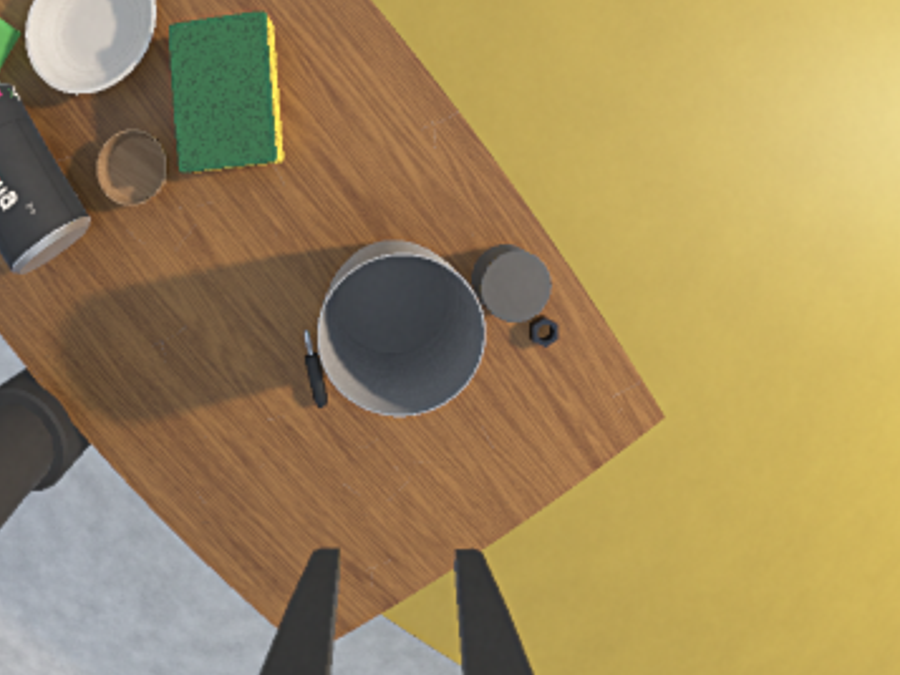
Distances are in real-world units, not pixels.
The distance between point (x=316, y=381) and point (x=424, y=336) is 8.2 cm.
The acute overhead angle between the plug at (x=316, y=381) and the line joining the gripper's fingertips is 80 deg.
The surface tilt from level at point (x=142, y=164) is 0 deg.
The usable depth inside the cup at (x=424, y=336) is 10.4 cm.
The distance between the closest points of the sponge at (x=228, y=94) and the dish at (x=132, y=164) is 1.4 cm.
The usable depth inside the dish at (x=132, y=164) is 1.4 cm.
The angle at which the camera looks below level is 73 deg.
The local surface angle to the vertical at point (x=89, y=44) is 90 deg.
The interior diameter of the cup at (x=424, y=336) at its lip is 8.8 cm.
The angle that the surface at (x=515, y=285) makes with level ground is 0 deg.
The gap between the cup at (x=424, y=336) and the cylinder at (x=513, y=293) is 1.3 cm.
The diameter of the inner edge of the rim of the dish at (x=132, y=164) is 4.9 cm.
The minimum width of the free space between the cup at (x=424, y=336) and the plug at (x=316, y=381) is 2.2 cm.
